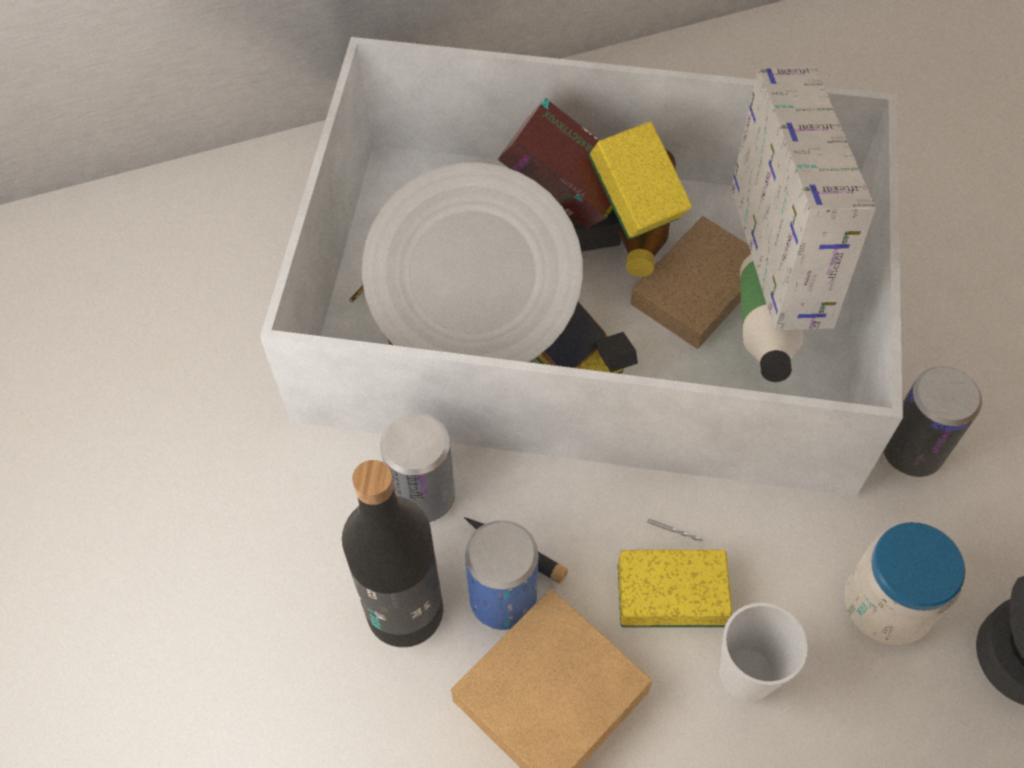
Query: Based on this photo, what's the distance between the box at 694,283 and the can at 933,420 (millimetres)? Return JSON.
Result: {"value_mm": 308}
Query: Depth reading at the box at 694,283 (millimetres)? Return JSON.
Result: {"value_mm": 1309}
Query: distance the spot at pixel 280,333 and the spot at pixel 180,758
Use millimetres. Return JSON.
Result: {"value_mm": 404}
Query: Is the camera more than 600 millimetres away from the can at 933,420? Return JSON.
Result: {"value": true}
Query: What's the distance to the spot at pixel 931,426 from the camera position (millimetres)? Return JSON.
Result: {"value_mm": 1136}
